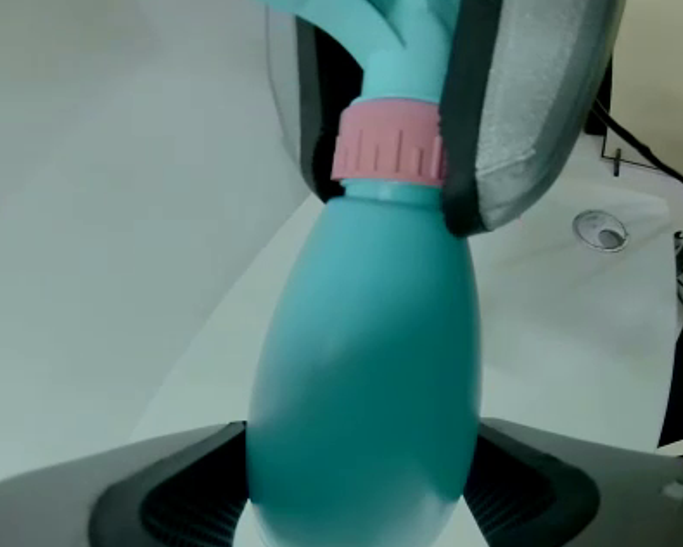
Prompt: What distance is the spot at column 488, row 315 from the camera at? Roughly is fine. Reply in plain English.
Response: The depth at the spot at column 488, row 315 is 230 millimeters.

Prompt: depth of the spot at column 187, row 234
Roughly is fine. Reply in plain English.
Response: The distance between the camera and the spot at column 187, row 234 comes out to 968 millimeters.

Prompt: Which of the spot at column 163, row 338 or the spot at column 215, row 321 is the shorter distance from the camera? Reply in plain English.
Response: In the comparison between the spot at column 163, row 338 and the spot at column 215, row 321, the closer to the camera is the spot at column 215, row 321.

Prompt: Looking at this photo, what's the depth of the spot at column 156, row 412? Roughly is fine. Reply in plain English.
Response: From the lens, the spot at column 156, row 412 is about 363 millimeters away.

